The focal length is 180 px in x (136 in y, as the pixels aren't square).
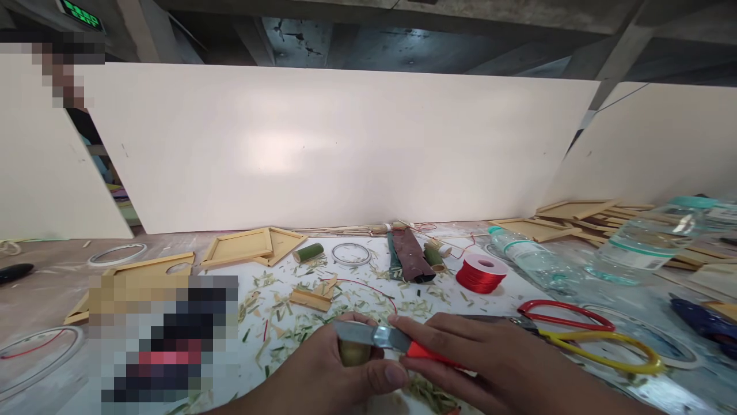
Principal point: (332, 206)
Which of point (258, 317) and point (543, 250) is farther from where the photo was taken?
point (543, 250)

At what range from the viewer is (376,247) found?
432 millimetres

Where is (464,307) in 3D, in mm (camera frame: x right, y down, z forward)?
(203, 207, 281)

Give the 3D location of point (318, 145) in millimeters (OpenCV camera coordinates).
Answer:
(-98, -540, 1238)

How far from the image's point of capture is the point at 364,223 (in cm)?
56.4

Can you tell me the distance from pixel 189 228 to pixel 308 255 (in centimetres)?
41.9

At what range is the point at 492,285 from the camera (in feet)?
0.976

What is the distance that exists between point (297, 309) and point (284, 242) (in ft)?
0.691

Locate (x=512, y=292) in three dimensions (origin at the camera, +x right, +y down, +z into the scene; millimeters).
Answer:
(311, 199, 315)

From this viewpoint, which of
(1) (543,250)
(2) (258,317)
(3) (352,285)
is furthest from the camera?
(1) (543,250)

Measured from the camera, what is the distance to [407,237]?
1.481ft

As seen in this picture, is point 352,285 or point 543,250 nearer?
point 352,285

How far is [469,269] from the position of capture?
305mm

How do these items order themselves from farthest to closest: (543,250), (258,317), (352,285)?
(543,250), (352,285), (258,317)

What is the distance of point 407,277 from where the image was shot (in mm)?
327

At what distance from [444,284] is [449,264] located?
0.077 m

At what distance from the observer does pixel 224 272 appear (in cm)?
35.1

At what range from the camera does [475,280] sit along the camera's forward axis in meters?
0.299

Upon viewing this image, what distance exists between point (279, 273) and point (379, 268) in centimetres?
19.5

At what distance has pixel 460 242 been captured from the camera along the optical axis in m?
0.462

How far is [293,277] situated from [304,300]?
63 mm

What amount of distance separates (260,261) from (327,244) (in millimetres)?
154
